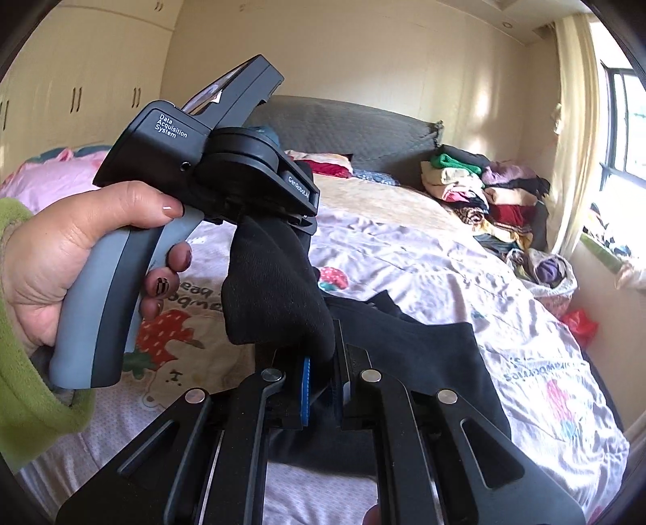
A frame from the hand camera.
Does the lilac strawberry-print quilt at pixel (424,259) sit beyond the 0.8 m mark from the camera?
no
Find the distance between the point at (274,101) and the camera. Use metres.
roughly 1.79 m
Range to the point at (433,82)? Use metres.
roughly 1.65 m
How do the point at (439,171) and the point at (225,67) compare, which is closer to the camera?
the point at (439,171)
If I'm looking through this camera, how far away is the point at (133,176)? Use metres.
roughly 0.08 m
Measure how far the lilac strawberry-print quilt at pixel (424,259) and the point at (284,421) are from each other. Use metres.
roughly 0.57 m
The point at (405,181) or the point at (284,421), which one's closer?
the point at (284,421)
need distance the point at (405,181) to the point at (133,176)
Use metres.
roughly 2.03 m
